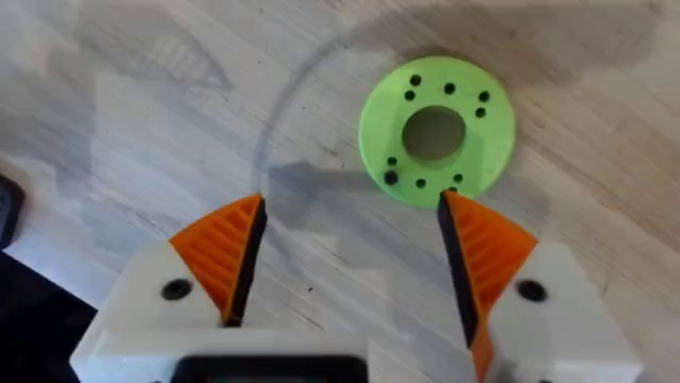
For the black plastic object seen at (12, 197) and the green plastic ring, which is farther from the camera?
The black plastic object
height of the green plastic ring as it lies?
Approx. 2.4 centimetres
